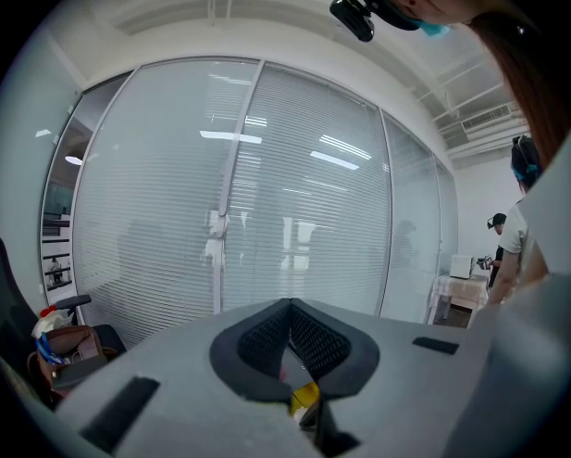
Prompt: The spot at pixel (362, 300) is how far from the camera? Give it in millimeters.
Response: 767 mm

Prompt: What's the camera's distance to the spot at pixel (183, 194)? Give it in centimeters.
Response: 53.7 cm

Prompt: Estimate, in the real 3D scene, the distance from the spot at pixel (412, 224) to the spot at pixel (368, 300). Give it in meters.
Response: 0.711 m

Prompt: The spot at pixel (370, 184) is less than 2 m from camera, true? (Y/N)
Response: Y

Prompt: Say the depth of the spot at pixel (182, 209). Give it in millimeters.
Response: 537 mm

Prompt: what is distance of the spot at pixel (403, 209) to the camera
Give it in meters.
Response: 0.865 m

